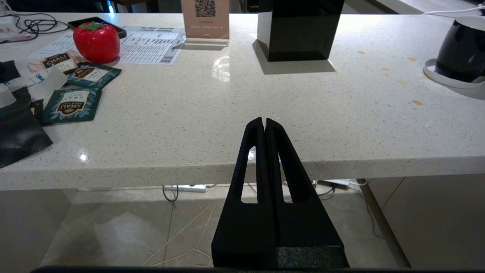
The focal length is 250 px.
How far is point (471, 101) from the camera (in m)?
0.422
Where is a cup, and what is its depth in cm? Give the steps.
Position in the image: (460, 49)
Edges: (460, 17), (460, 80)
Apparent span = 80 − 17 = 63 px
True span ≈ 11.0 cm
Distance = focal length × true span ÷ apparent span = 250 × 11.0 ÷ 63 = 43.7 cm
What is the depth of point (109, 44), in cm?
47.6
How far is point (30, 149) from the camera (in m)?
0.316
